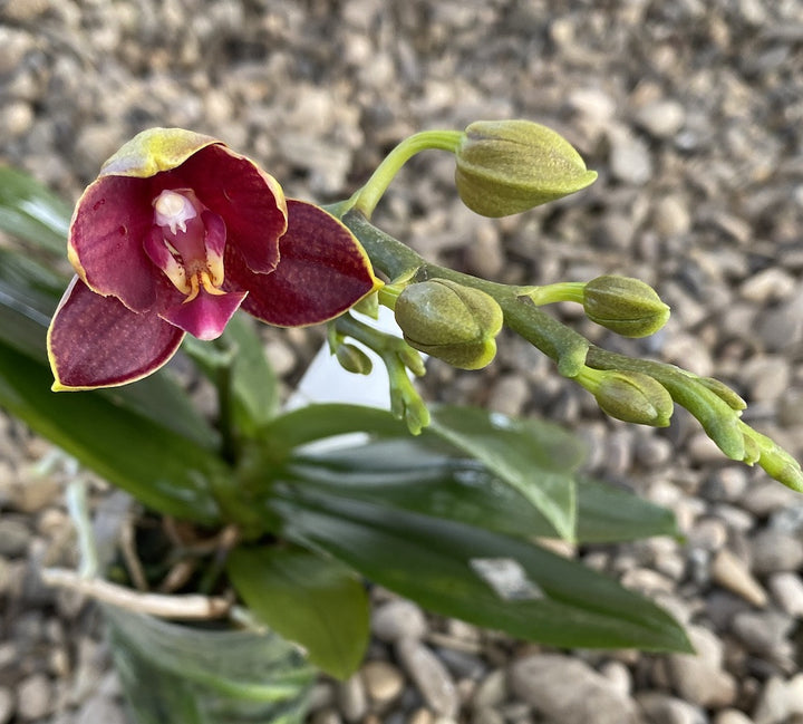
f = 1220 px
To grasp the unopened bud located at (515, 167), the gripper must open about 0.7 inches.
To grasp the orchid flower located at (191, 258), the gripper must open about 1.9 inches.
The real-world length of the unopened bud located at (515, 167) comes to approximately 1.0 inches.
